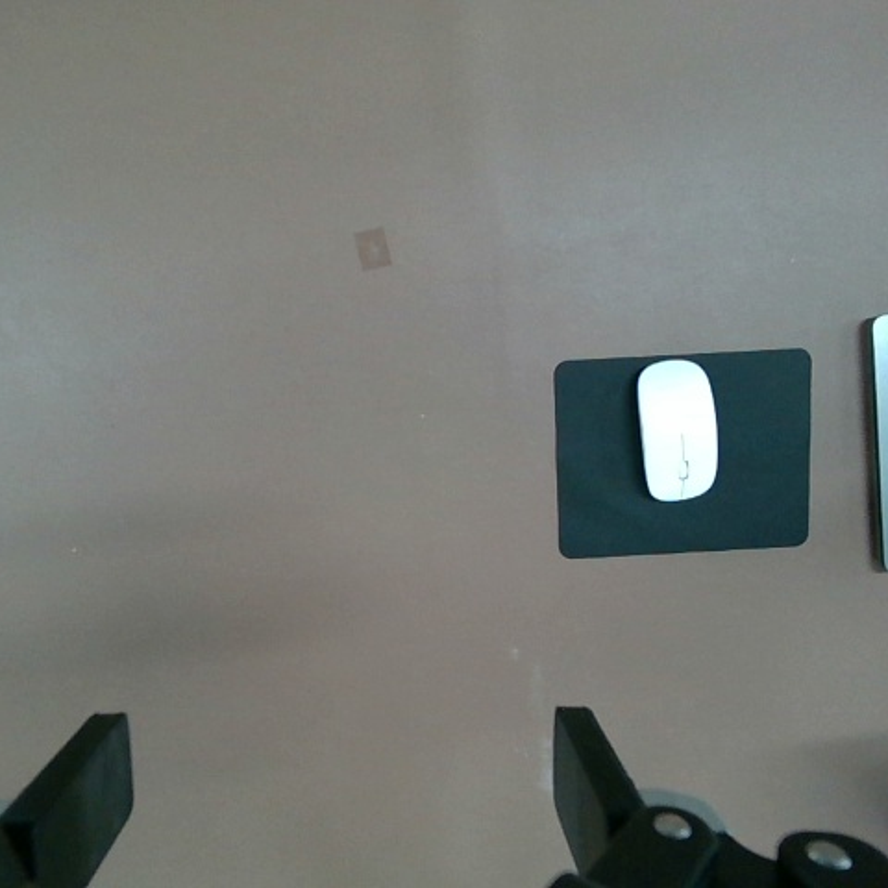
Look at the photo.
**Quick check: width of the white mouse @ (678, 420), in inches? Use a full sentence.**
The true width of the white mouse @ (678, 420) is 2.4 inches.

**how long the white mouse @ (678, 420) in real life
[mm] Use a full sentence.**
In the real world, the longest dimension of the white mouse @ (678, 420) is about 110 millimeters.

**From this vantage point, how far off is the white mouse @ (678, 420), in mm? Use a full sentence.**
Along the camera's viewing axis, the white mouse @ (678, 420) is 562 millimeters out.

